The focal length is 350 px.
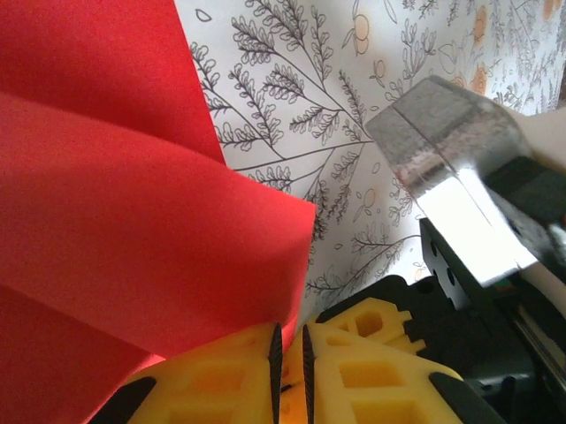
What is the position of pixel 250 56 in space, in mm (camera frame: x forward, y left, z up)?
(96, 10, 44)

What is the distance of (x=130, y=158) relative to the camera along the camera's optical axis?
0.073m

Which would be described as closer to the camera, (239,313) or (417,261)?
(239,313)

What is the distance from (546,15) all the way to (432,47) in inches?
9.26

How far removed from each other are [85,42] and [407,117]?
2.77 inches

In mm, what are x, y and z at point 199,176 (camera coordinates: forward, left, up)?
(83, 21, 9)

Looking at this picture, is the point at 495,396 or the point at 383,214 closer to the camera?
the point at 495,396

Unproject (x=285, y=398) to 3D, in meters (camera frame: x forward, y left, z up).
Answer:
(0.119, 0.000, -0.065)

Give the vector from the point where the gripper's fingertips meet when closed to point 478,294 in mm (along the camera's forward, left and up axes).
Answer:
(11, -57, 9)

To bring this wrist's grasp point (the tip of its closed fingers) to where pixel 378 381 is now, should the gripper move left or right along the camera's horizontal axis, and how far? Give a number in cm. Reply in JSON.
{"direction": "right", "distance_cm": 1.7}

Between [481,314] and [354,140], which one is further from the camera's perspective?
[354,140]

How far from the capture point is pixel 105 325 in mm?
76

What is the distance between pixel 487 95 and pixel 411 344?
21.6cm

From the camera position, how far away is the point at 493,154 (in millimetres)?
61

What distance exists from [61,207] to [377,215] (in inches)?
5.22

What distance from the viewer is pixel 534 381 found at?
0.288 ft

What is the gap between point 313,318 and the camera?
14.5cm

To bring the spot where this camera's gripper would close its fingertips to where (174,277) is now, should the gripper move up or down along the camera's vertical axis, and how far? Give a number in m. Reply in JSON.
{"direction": "up", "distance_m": 0.019}

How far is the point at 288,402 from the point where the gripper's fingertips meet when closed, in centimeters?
3.9

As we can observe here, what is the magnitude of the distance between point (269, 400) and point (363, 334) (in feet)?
0.223

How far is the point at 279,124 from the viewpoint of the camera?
109mm

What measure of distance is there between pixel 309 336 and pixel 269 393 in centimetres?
2.1

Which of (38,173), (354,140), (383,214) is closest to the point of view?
(38,173)

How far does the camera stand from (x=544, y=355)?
0.297 ft

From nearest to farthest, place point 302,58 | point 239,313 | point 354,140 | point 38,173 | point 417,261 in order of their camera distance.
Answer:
point 38,173 → point 239,313 → point 302,58 → point 354,140 → point 417,261

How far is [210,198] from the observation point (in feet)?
0.272

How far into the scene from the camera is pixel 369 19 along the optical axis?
0.130 m
